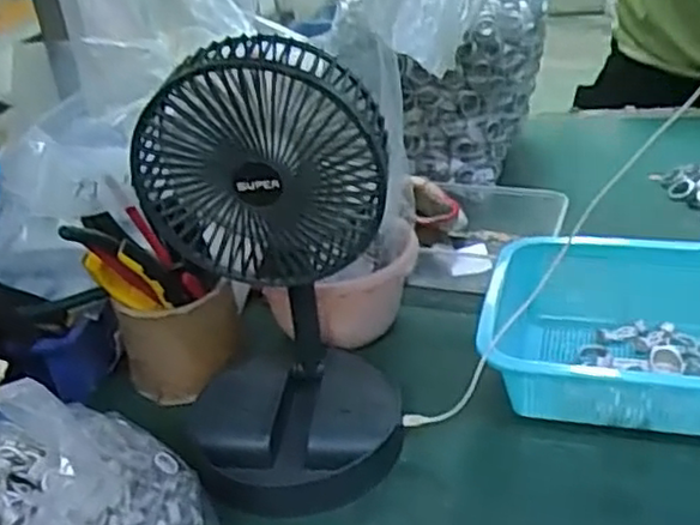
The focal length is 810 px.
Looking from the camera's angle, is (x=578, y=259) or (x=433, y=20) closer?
(x=433, y=20)

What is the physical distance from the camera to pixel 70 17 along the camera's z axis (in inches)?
28.81

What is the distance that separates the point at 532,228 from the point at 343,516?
0.467m

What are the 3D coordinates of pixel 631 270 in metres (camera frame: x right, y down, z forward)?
(0.247, 0.007, 0.710)

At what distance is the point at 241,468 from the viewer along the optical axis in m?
0.594

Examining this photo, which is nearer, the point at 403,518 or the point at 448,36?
the point at 448,36

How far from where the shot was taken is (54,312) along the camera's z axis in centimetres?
63.3

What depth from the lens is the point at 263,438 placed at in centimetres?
61.5

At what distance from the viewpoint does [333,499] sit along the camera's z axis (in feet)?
1.868

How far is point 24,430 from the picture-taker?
45.5 cm

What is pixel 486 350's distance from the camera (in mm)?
593

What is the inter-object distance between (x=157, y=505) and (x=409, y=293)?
0.364 m

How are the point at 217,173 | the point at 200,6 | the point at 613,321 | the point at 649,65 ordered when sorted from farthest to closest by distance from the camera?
1. the point at 649,65
2. the point at 200,6
3. the point at 613,321
4. the point at 217,173

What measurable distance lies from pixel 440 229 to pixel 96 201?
0.341 m

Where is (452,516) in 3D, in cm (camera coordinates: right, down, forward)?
(6.8, 16.8, 53.4)

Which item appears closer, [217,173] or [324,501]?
[217,173]

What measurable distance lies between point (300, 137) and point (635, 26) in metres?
0.933

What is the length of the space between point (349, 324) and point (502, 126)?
0.395m

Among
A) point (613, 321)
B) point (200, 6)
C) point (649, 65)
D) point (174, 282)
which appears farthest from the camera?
point (649, 65)

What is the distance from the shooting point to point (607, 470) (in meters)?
0.573

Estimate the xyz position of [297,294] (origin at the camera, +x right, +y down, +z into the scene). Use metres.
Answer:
(-0.041, 0.025, 0.632)

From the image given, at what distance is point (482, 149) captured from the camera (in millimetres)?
943

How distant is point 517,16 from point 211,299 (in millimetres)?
465
